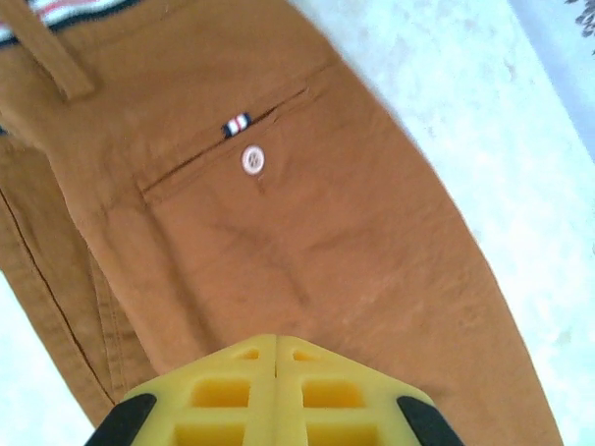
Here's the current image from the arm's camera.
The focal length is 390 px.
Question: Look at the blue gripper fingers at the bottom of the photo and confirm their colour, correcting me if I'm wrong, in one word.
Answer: Yellow

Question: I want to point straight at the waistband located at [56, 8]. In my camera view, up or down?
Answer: up

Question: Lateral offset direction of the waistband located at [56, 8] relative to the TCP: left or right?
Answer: left

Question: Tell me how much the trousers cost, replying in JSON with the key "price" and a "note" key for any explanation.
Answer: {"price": null, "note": "The price can't be told from the photo."}

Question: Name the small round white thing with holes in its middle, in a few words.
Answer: A button

